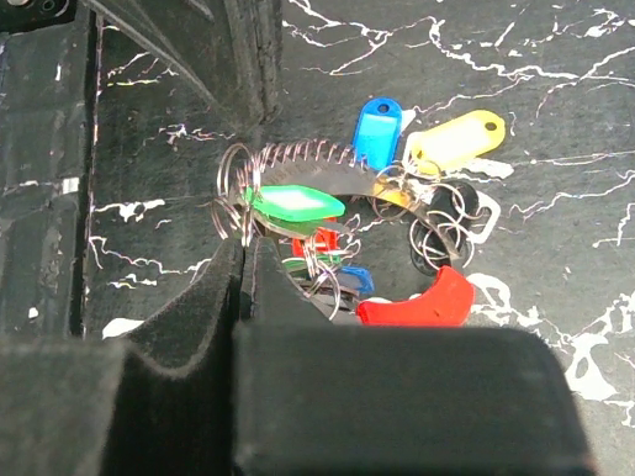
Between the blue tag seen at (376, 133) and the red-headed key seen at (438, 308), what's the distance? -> 10.7 cm
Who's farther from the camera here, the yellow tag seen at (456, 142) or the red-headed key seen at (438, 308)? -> The yellow tag
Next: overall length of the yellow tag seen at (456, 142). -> 5.3 cm
